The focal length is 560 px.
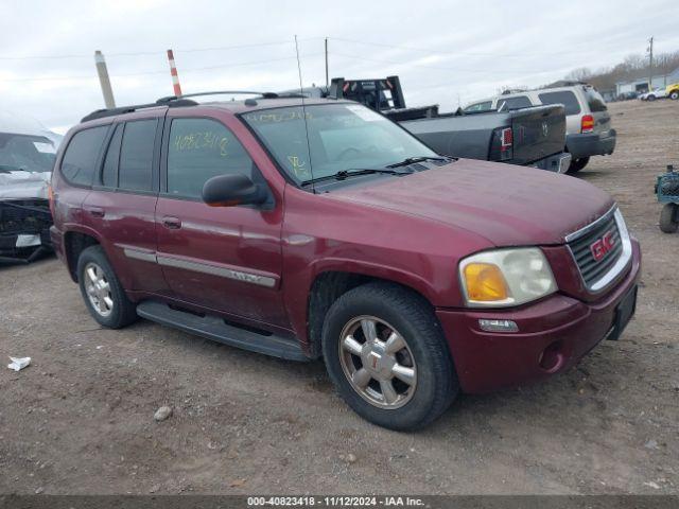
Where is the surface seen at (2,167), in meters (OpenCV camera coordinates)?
(-5.10, -1.32, 8.45)

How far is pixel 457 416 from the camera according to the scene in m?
3.11

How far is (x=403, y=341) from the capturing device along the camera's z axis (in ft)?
9.18

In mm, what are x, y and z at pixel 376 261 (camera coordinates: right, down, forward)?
(182, 34, 2768)

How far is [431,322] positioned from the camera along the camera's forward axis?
271 cm

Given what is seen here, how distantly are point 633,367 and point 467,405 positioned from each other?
1.11m

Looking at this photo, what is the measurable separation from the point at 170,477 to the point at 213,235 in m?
1.42

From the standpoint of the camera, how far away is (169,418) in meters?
3.38

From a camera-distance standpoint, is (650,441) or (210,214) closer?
(650,441)

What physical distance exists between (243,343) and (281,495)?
1173 mm

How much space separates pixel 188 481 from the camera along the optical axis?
2766 millimetres

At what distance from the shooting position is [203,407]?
346 cm

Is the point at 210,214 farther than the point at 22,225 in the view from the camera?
No

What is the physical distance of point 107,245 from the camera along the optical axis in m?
4.45

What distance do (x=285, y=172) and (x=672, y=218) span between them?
478 cm

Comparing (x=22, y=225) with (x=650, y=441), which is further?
(x=22, y=225)

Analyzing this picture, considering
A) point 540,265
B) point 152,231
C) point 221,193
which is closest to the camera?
point 540,265

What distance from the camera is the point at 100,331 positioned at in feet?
16.2

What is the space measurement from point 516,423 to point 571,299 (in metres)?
0.81

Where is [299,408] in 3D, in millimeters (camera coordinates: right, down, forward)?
(-238, 923, 3336)

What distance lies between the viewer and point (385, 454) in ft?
9.30

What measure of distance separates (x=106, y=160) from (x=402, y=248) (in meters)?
2.95

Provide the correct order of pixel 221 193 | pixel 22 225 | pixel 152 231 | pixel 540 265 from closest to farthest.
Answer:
1. pixel 540 265
2. pixel 221 193
3. pixel 152 231
4. pixel 22 225
